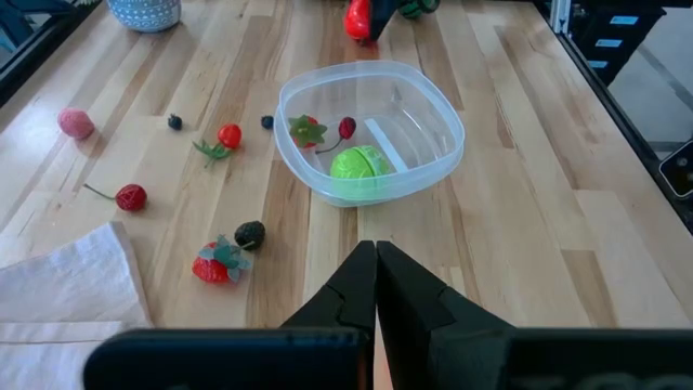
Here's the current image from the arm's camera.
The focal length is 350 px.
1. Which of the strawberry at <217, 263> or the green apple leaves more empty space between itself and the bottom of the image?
the green apple
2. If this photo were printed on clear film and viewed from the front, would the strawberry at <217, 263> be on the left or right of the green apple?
left
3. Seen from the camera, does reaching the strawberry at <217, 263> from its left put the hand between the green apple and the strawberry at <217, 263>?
no
